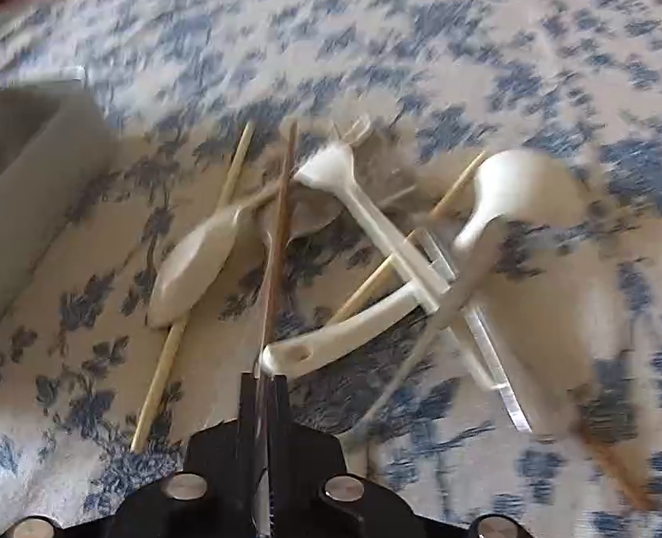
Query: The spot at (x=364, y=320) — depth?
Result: It's about 7.1 inches away.
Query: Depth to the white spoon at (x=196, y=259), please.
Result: About 7.7 inches.
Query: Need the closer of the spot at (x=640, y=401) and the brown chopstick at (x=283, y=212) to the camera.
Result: The closer one is the spot at (x=640, y=401).
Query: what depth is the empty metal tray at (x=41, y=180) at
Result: Its depth is about 8.9 inches.
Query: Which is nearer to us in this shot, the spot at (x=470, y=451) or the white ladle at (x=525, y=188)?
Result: Looks like the spot at (x=470, y=451).
